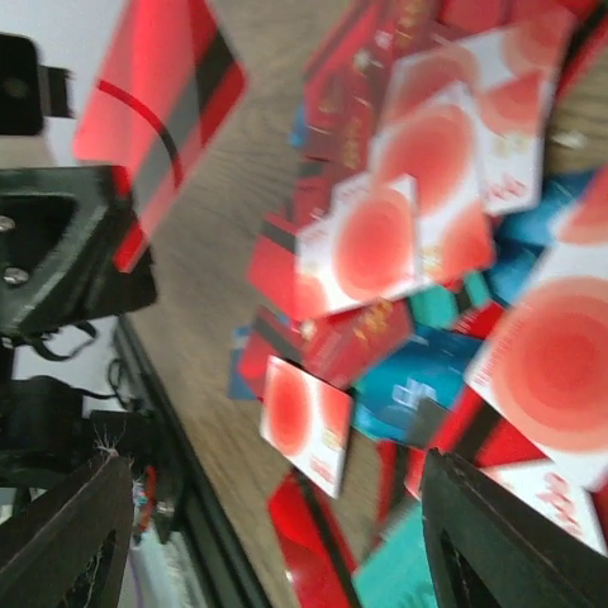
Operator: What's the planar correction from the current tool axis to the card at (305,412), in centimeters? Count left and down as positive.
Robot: -1.7, 10.1
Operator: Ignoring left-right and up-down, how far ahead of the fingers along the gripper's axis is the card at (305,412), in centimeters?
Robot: 15.4
